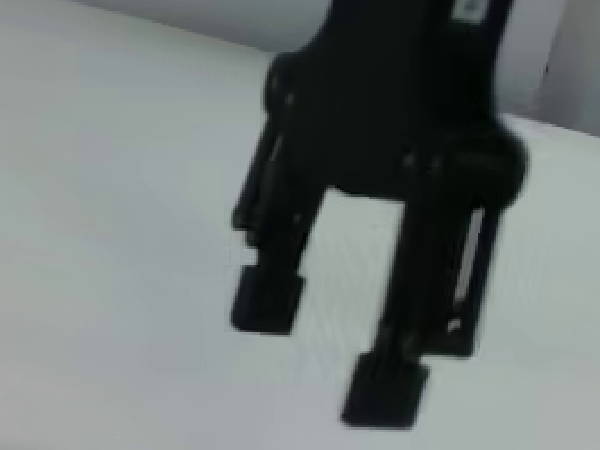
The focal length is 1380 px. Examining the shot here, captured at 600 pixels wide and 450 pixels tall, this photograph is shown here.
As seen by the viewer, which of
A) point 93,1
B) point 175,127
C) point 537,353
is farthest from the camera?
point 93,1

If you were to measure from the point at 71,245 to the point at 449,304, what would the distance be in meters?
0.25

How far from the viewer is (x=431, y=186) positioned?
296mm

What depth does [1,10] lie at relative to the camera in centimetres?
78.0

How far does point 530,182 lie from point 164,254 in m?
0.23

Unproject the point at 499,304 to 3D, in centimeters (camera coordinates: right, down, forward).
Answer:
(8.0, 3.2, 56.0)

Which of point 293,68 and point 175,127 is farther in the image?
point 175,127

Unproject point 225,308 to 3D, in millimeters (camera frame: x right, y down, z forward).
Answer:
(-28, 31, 507)

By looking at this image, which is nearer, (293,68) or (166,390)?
(293,68)

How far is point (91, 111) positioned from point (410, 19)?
0.39 metres

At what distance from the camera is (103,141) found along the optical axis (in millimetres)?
633

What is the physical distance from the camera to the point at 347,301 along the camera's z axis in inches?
21.02

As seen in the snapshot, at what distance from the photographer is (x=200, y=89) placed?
726 millimetres

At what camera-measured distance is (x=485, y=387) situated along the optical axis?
494 millimetres

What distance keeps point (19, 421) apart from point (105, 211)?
6.44 inches

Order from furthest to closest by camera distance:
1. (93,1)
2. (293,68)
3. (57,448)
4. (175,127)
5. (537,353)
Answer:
(93,1)
(175,127)
(537,353)
(57,448)
(293,68)

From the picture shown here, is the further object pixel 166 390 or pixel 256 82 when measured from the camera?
pixel 256 82

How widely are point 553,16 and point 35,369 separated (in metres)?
0.48

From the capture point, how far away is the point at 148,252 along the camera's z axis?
537 mm

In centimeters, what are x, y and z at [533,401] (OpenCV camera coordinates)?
(8.2, 6.2, 49.2)

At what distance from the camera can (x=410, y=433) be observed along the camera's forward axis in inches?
17.95

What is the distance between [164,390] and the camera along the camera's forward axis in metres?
0.45

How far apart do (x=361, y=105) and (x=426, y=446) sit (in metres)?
0.18
